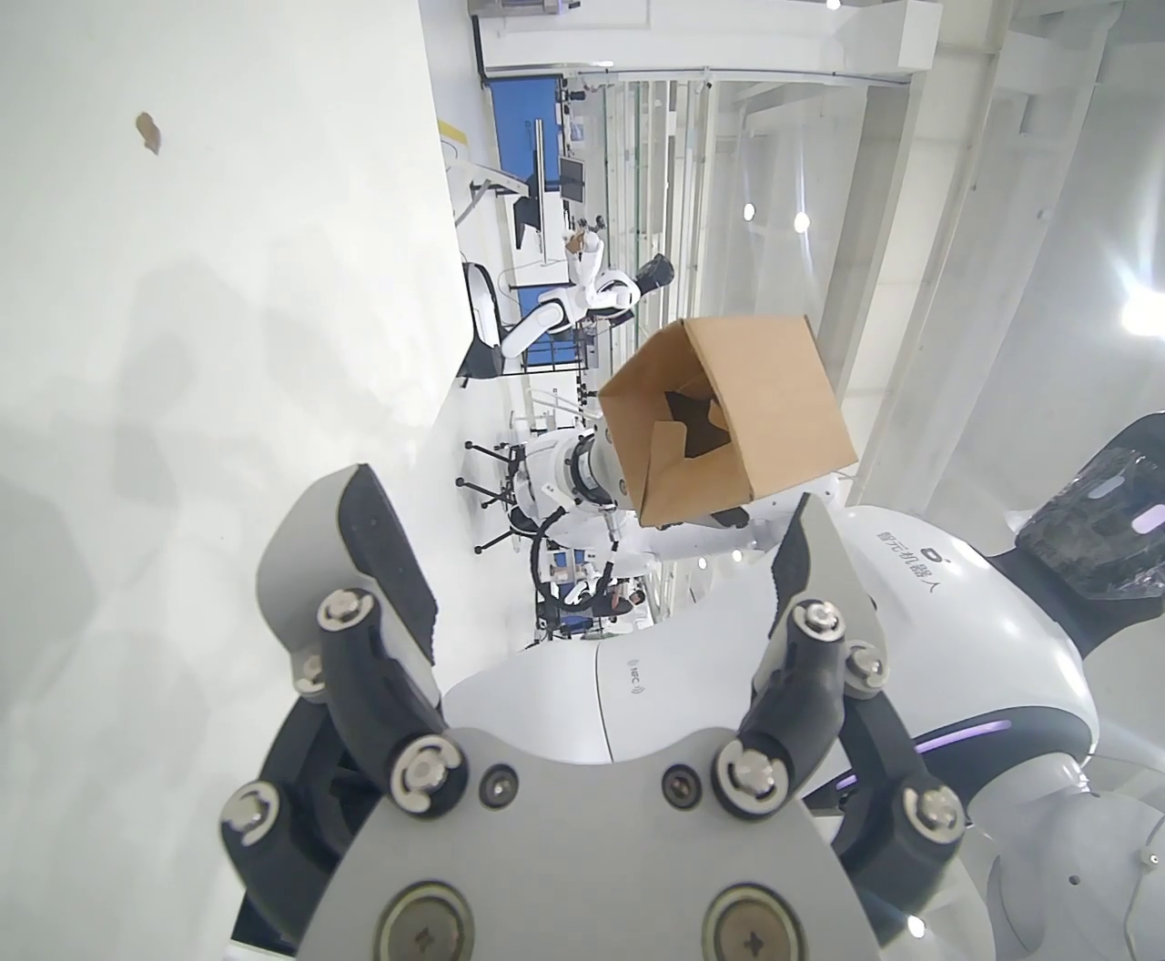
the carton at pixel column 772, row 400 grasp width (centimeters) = 7.8
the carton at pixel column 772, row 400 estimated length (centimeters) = 11.1
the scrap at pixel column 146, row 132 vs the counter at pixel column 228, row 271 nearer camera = scrap
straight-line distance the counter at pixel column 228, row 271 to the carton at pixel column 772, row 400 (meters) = 0.243
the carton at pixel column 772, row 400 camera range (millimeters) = 187
